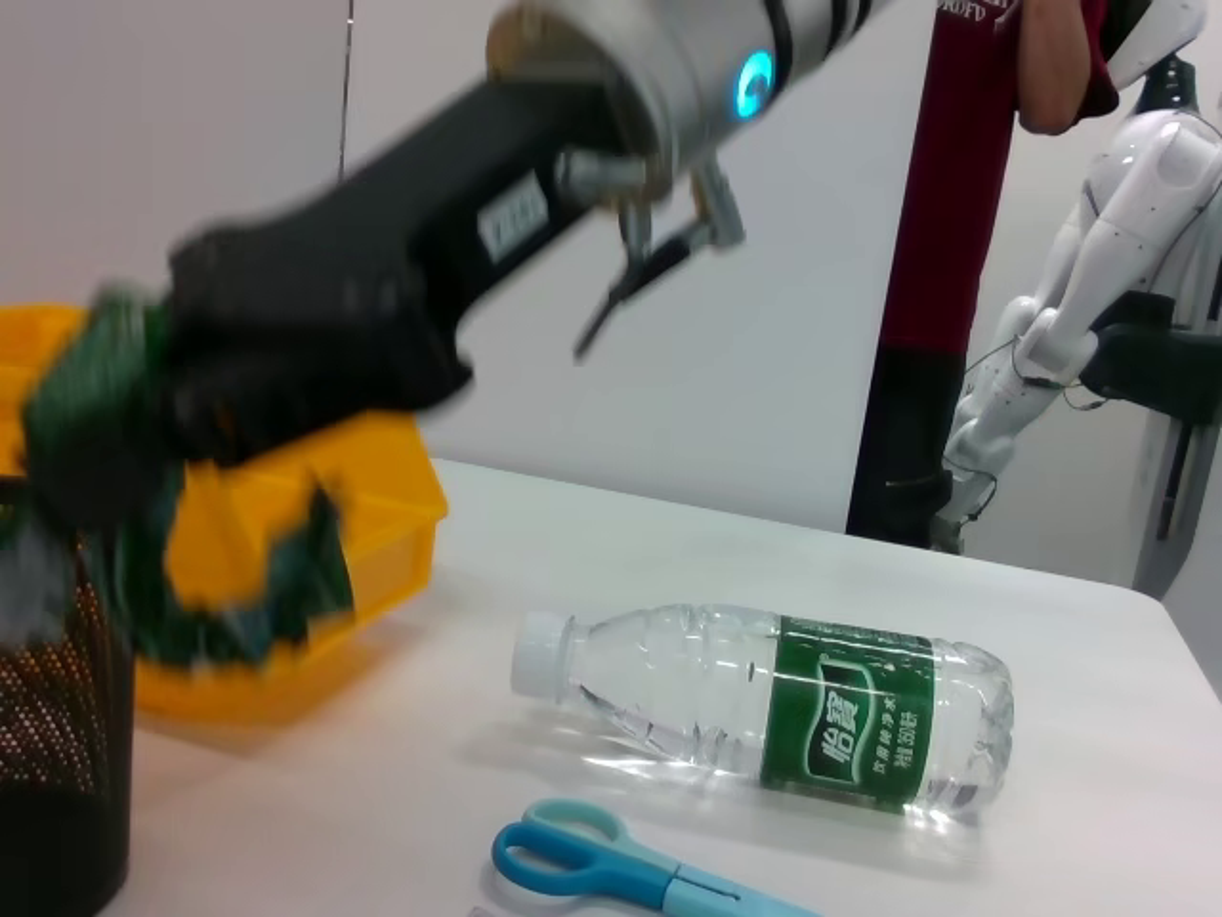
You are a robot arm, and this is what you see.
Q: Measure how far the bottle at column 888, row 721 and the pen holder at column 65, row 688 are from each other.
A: 259mm
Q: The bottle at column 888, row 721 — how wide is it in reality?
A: 58mm
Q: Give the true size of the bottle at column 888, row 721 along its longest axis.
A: 177mm
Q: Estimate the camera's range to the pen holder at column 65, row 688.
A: 291mm
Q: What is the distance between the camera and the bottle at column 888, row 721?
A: 402mm
